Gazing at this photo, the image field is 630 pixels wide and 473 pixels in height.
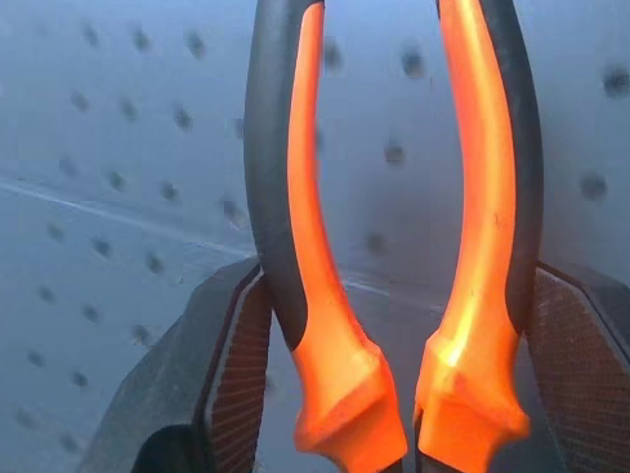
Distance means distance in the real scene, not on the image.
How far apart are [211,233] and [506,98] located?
0.097 metres

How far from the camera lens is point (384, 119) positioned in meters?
0.131

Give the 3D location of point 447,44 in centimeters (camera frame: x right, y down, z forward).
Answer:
(2.2, -3.2, 8.3)

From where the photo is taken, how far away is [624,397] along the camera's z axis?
6.4 centimetres

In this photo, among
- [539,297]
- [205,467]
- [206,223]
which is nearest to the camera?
[205,467]

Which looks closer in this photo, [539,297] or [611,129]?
[539,297]

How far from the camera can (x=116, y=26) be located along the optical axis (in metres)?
0.156

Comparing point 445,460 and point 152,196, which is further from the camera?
point 152,196

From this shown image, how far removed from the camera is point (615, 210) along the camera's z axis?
0.113 metres

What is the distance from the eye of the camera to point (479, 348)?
79mm

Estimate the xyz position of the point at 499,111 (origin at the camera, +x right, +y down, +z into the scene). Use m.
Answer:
(0.029, -0.020, 0.078)

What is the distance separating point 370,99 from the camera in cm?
13.1

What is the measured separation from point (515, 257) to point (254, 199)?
43 millimetres

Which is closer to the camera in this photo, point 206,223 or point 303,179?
point 303,179

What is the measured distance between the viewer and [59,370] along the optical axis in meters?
0.175

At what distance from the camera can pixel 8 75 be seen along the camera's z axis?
0.174m

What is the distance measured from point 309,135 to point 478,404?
0.164 ft

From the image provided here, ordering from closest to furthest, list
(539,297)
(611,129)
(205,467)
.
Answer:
(205,467) < (539,297) < (611,129)

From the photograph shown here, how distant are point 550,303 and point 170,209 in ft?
0.367

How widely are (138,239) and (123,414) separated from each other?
0.105 meters

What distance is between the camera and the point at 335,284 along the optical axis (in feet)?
0.281

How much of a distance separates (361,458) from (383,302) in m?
0.056

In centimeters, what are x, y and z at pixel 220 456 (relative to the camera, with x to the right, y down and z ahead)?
(-1.2, 2.8, 6.5)
